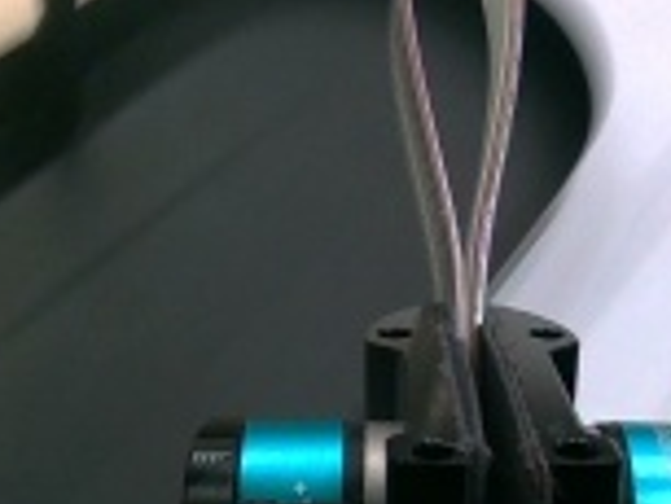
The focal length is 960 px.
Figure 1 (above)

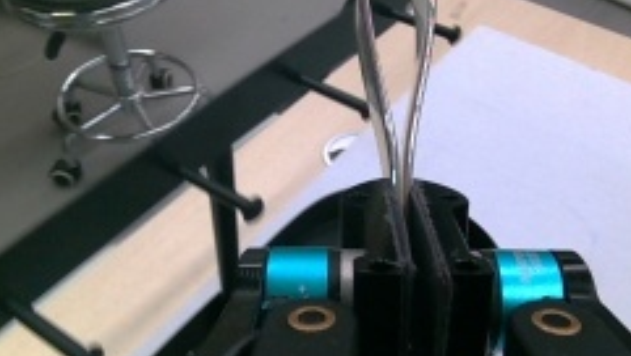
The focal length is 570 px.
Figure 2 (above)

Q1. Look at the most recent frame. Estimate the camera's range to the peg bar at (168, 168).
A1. About 200 millimeters.

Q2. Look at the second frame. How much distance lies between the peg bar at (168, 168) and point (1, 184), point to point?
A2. About 1275 millimeters.

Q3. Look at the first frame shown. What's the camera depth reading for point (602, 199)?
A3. About 328 millimeters.

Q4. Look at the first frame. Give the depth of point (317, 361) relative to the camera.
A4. About 271 millimeters.

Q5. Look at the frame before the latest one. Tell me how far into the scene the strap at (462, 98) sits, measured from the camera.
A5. About 348 millimeters.

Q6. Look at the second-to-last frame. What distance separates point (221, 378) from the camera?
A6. About 263 millimeters.

